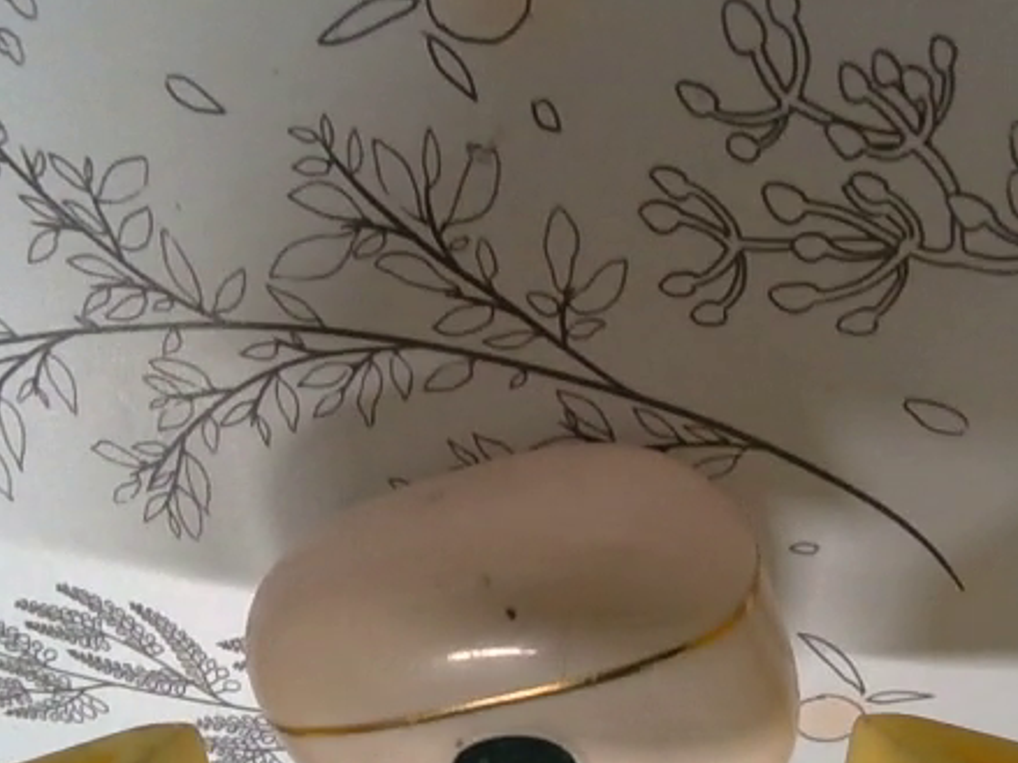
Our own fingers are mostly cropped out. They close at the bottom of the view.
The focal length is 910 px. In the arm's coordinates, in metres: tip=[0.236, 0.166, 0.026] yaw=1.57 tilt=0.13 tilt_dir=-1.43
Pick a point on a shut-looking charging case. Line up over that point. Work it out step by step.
Shut-looking charging case: pixel (522, 662)
Going straight down, the gripper lands at: (528, 761)
Gap right in the picture ≈ 0.000 m
Gap up in the picture ≈ 0.019 m
Picture right, in the arm's axes = (cos(yaw), sin(yaw)) = (cos(1.57), sin(1.57)) = (0.001, 1.000)
Picture up, in the arm's axes = (-sin(yaw), cos(yaw)) = (-1.000, 0.001)
Move = gap right × picture right + gap up × picture up = 0.000 × (0.001, 1.000) + 0.019 × (-1.000, 0.001) = (-0.019, 0.000) m
Target = tip + move = (0.236, 0.166) + (-0.019, 0.000) = (0.217, 0.166) m
Distance to move = √((-0.019)² + 0.000²) = 0.019 m
Already lined up (within 0.02 m)? 0.019 < 0.02, so yes
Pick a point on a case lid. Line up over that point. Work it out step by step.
Case lid: pixel (560, 562)
Going straight down, the gripper lands at: (528, 761)
Gap right in the picture ≈ 0.003 m
Gap up in the picture ≈ 0.027 m
Picture right, in the arm's axes = (cos(yaw), sin(yaw)) = (cos(1.57), sin(1.57)) = (0.001, 1.000)
Picture up, in the arm's axes = (-sin(yaw), cos(yaw)) = (-1.000, 0.001)
Move = gap right × picture right + gap up × picture up = 0.003 × (0.001, 1.000) + 0.027 × (-1.000, 0.001) = (-0.027, 0.003) m
Target = tip + move = (0.236, 0.166) + (-0.027, 0.003) = (0.209, 0.169) m
Distance to move = √((-0.027)² + 0.003²) = 0.027 m
Already lined up (within 0.02 m)? 0.027 ≥ 0.02, so no
